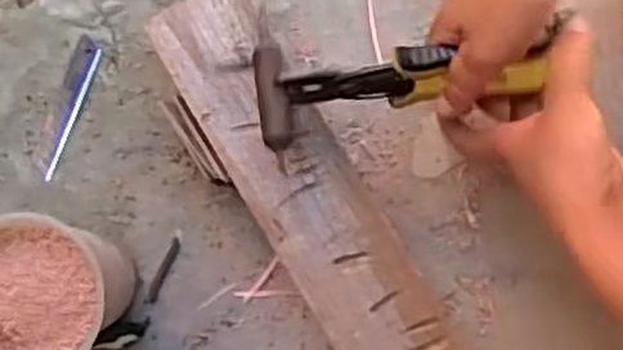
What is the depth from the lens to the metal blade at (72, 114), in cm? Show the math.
Edges: (93, 39), (44, 179)
Real size across the line of sight ≈ 10.4 cm
Size in pixels = √((93 - 44)² + (179 - 39)²) = 148 px
Focal length ≈ 850 px
Distance = focal length · real size / size in pixels = 850 · 10.4 / 148 = 59.7 cm
